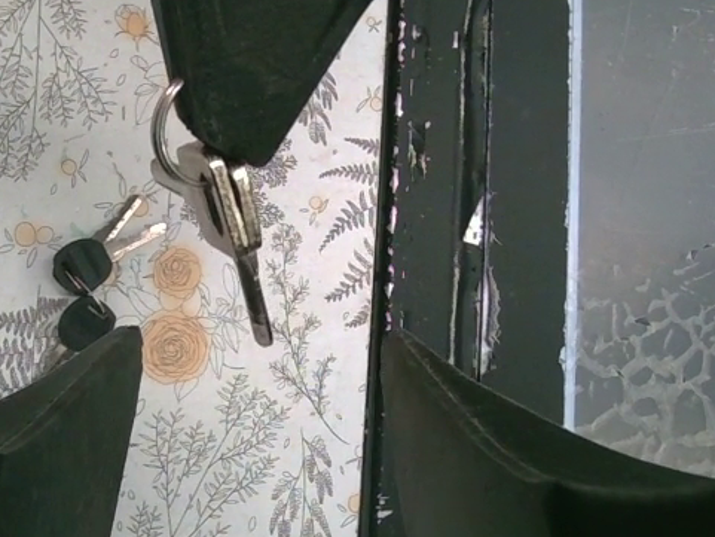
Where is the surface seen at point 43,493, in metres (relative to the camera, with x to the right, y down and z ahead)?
(-0.043, 0.031, 0.082)

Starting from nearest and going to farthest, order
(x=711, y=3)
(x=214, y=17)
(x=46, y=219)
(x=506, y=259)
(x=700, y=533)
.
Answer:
(x=700, y=533)
(x=214, y=17)
(x=46, y=219)
(x=506, y=259)
(x=711, y=3)

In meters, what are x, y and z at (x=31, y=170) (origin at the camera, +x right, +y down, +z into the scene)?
(-0.174, -0.053, 0.320)

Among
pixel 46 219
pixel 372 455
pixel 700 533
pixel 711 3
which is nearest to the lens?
pixel 700 533

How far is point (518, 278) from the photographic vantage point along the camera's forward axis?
41.3 cm

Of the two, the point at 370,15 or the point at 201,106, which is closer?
the point at 201,106

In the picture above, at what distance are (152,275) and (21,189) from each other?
83mm

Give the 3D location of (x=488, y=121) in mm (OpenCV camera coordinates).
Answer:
(80, -93, 414)

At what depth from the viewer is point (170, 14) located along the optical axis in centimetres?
8.5

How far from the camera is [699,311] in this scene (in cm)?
46.0

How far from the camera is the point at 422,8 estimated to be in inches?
16.02

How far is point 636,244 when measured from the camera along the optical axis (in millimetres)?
446

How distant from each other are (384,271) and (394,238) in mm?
21

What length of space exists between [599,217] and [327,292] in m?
0.191

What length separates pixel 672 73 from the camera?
18.40 inches

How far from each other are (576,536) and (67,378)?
82 millimetres

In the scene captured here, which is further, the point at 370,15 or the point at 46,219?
the point at 370,15

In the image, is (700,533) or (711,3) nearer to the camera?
(700,533)

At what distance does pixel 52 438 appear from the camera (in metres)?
0.085

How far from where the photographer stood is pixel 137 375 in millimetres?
150

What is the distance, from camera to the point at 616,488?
0.214 ft

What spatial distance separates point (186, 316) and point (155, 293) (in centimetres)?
2.1

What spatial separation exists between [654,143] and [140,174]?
0.340 m
